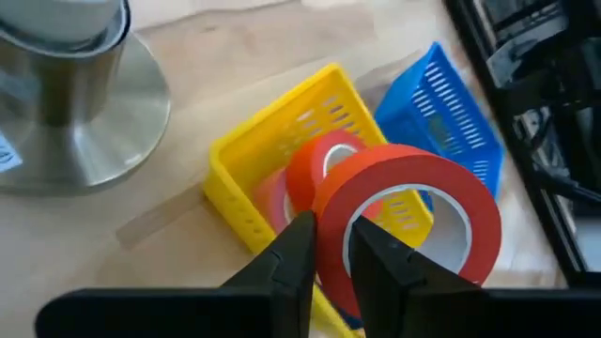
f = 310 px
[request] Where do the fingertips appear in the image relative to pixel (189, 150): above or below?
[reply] Below.
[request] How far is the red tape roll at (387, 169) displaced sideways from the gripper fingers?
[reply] Right by 1.6 centimetres.
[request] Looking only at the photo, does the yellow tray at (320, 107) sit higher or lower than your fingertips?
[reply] Higher.
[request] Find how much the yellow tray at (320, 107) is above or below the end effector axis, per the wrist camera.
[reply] Up by 2.5 centimetres.
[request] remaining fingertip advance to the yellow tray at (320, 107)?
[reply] 11.8 centimetres.
